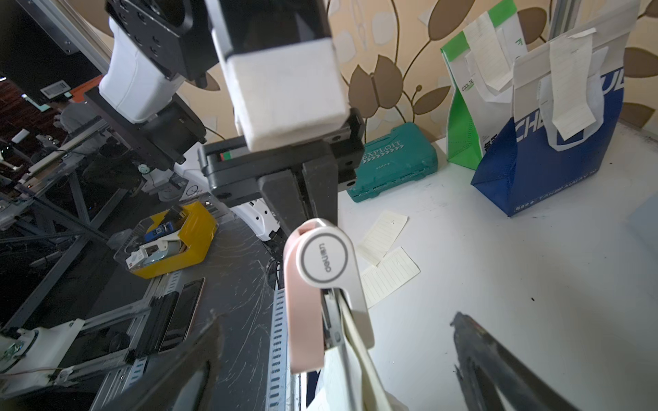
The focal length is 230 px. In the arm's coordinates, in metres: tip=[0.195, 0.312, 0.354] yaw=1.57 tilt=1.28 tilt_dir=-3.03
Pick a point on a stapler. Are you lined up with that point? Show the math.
Stapler: at (323, 263)
Where the gripper would land if it went straight down: (348, 345)
Gap right in the image ≈ -0.005 m
Gap up in the image ≈ 0.029 m
Image right, in the arm's axes = (cos(yaw), sin(yaw)) = (cos(1.57), sin(1.57)) = (0.001, 1.000)
Image up, in the arm's axes = (-sin(yaw), cos(yaw)) = (-1.000, 0.001)
Move = gap right × image right + gap up × image up = -0.005 × (0.001, 1.000) + 0.029 × (-1.000, 0.001) = (-0.029, -0.005) m
Target = tip + move = (0.195, 0.312) + (-0.029, -0.005) = (0.166, 0.307) m
Length of the move = √((-0.029)² + (-0.005)²) = 0.029 m
Lined up (within 0.02 m)? 0.029 ≥ 0.02, so no
